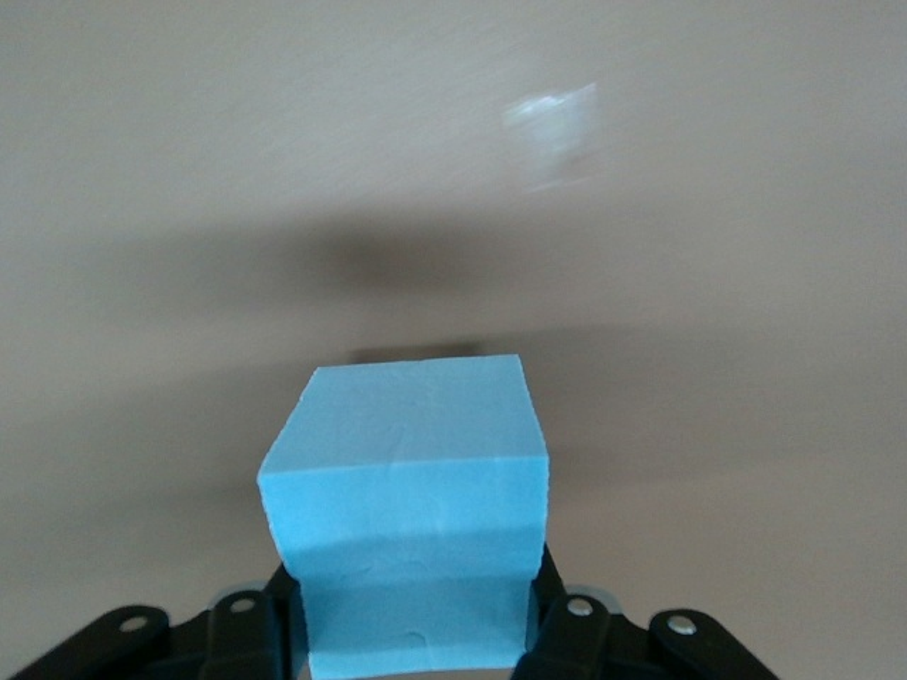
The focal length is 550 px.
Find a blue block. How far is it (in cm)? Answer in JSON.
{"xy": [404, 471], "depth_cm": 11.8}
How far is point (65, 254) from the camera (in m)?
0.192
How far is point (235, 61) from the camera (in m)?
0.179
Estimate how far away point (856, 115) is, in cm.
19.9
